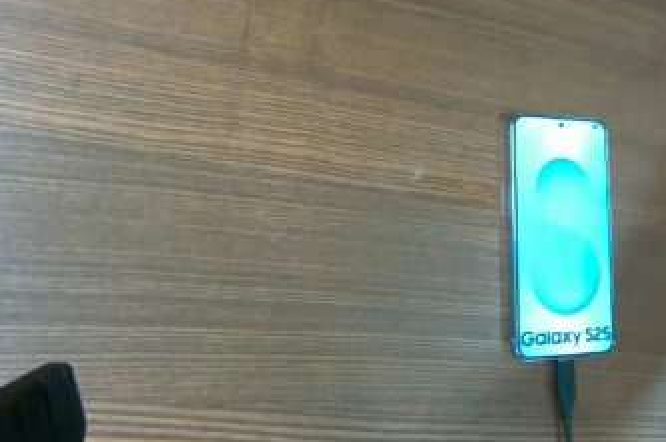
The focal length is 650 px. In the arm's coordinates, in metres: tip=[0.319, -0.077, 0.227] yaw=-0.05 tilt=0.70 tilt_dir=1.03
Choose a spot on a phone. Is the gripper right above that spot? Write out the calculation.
Phone: pixel (561, 146)
Where the gripper would land: (212, 302)
Offset right in the image ≈ 0.202 m
Offset up in the image ≈ 0.094 m
Image right, in the arm's axes = (cos(yaw), sin(yaw)) = (cos(-0.05), sin(-0.05)) = (0.999, -0.050)
Image up, in the arm's axes = (-sin(yaw), cos(yaw)) = (0.050, 0.999)
Move = offset right * image right + offset up * image up = 0.202 * (0.999, -0.050) + 0.094 * (0.050, 0.999) = (0.206, 0.084) m
Target = tip + move = (0.319, -0.077) + (0.206, 0.084) = (0.525, 0.007) m
Distance to move = sqrt(0.206^2 + 0.084^2) = 0.222 m
Lined up (within 0.02 m)? 0.222 >= 0.02, so no
